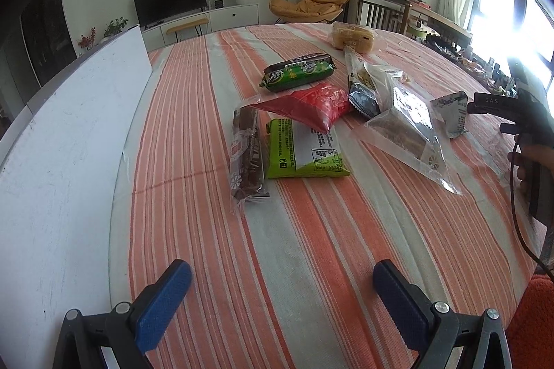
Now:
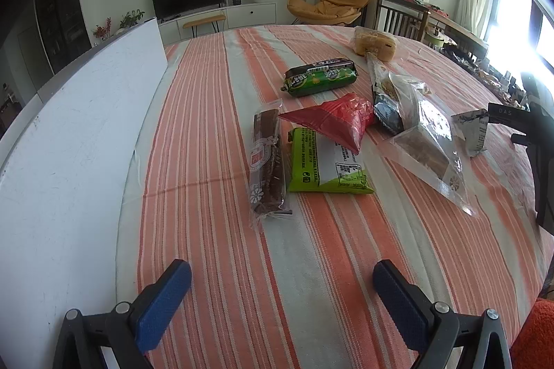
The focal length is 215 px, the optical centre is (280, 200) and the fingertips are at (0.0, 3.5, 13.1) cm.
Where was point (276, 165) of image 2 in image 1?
[254, 153]
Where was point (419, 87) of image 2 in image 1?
[396, 76]
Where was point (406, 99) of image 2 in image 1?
[382, 87]
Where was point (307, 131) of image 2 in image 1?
[283, 121]
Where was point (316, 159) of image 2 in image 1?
[292, 147]
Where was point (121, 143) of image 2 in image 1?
[110, 144]
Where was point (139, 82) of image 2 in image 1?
[125, 87]
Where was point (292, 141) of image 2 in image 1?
[270, 132]
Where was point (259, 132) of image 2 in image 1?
[238, 125]
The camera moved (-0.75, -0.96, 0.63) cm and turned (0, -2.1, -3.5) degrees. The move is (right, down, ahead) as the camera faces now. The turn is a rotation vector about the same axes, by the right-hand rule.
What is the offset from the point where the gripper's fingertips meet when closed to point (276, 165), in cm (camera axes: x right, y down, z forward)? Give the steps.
In image 1: (254, 153)
Lens distortion: small
With the camera's turn undone = (254, 153) rotated by (0, 2.1, 3.5) degrees = (265, 152)
Disparity in y = 152 - 165 = -13 px
Pixels from centre = 152 - 200 = -48 px
Depth = (focal length * move down - pixels from centre * move ahead) / disparity = (215 * (-0.96) - (-48) * 0.63) / (-13) = (-206.4 - (-30.24)) / (-13) = -176.16 / (-13) = 13.6 cm
Right of the camera = (x - centre x) * depth / focal length = (276 - 280) * 13.6 / 215 = -0.3 cm
Down from the camera = (y - centre y) * depth / focal length = (165 - 200) * 13.6 / 215 = -2.2 cm
Offset = (right, down, depth) - fingertips = (-0.3, -2.2, 13.6) - (0.0, 3.5, 13.1) = (-0.3, -5.7, 0.5) cm
If I closed now, would that point be between the fingertips? no
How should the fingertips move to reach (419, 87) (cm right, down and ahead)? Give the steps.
In image 1: (396, 76)
Lens distortion: too large to triangulate
Estimated depth: about 21.0 cm
Right of the camera: about 18.1 cm
Down from the camera: about -14.7 cm
Offset = (right, down, depth) - fingertips = (18.1, -14.7, 21.0) - (0.0, 3.5, 13.1) = (18.1, -18.2, 7.9) cm
If I closed now, would that point be between the fingertips? no
